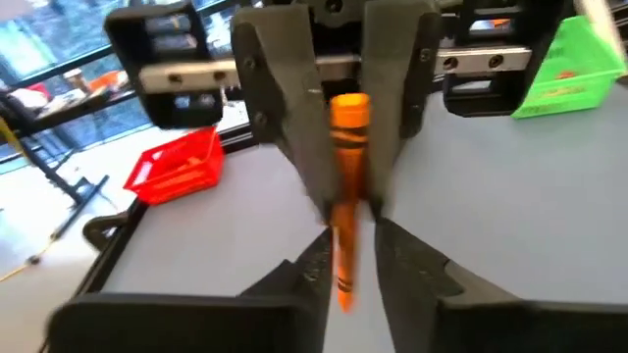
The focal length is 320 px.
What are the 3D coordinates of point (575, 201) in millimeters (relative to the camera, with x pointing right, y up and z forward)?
(247, -21, 300)

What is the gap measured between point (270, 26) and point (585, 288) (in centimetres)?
29.2

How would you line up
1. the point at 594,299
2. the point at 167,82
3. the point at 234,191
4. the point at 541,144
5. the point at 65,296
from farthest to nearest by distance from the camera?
the point at 65,296 > the point at 234,191 > the point at 541,144 > the point at 594,299 > the point at 167,82

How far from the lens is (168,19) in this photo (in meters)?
0.13

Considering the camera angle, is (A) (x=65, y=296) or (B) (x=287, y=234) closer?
(B) (x=287, y=234)

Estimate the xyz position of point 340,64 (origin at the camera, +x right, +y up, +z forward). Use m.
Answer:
(0.010, 0.050, 0.139)

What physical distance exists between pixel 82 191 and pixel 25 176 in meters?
1.39

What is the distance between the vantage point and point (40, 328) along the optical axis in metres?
1.63

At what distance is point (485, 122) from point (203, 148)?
1.525 feet

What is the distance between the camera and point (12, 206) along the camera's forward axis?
9.875 feet

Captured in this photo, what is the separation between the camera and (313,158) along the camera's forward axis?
95 millimetres

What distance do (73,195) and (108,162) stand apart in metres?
0.58

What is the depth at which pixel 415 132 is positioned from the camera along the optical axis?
148 mm

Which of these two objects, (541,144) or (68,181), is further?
(68,181)

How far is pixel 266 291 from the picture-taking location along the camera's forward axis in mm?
61

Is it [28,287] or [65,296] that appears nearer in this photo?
[65,296]

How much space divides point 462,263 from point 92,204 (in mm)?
2909

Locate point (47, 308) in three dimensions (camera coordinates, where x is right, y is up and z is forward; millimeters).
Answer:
(-1492, -714, 1740)

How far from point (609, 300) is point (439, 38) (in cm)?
24.7

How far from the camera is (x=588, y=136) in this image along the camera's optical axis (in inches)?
14.02

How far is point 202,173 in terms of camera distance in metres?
0.50

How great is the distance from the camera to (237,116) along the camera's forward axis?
0.67 meters

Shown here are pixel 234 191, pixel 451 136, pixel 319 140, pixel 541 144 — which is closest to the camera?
pixel 319 140
